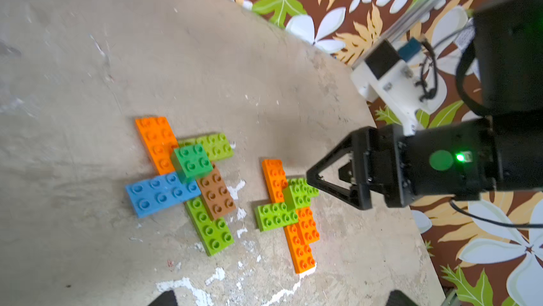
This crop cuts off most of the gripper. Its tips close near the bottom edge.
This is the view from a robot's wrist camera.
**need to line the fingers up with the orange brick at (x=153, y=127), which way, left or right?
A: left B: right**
A: left

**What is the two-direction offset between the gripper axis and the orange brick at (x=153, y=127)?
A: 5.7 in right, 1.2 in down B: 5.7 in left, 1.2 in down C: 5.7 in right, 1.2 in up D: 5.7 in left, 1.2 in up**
D: 5.7 in left, 1.2 in up

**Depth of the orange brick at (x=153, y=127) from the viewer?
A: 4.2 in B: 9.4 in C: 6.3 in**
B: 9.4 in

